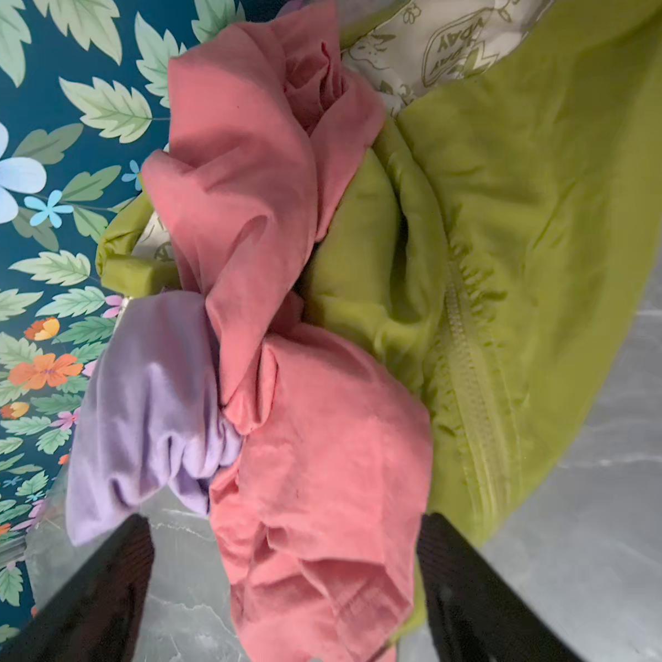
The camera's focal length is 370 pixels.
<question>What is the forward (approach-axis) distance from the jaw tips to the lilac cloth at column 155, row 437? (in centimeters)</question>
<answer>About 7.8 centimeters.</answer>
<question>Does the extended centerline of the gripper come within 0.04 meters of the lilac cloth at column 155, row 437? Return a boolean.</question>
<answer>False</answer>
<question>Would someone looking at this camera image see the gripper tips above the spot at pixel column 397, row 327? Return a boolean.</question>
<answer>False.</answer>
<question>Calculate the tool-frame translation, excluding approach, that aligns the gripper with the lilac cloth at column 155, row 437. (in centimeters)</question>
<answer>Left 6.0 centimeters; down 4.4 centimeters.</answer>
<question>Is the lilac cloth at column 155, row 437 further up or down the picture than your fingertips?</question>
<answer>Up.</answer>
